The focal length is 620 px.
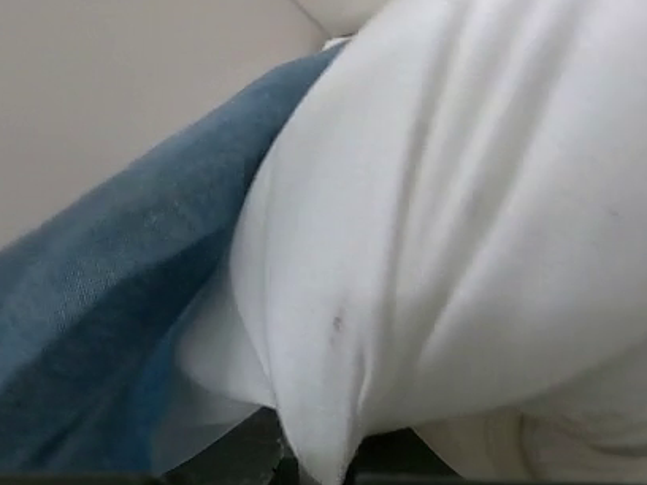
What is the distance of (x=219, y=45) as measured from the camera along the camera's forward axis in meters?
0.878

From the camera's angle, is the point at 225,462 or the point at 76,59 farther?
the point at 76,59

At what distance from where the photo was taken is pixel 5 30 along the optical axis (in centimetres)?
73.0

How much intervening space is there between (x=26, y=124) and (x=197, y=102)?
0.217 m

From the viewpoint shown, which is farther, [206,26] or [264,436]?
[206,26]

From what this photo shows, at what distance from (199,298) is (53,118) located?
0.694 m

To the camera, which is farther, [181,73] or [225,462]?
[181,73]

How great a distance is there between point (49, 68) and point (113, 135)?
101 mm

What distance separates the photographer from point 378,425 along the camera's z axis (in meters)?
0.094

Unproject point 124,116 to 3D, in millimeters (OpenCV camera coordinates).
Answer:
(-251, -158, 815)

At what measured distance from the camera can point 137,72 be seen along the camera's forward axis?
2.684 feet

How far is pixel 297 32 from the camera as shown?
94.2 cm

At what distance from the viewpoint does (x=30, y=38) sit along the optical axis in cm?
74.6

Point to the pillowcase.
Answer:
[45, 332]

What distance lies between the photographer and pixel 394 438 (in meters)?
0.090

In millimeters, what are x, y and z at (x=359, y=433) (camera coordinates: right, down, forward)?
(5, 29, 91)

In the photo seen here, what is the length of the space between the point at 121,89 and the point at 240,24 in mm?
195

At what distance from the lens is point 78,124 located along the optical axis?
78.5 centimetres
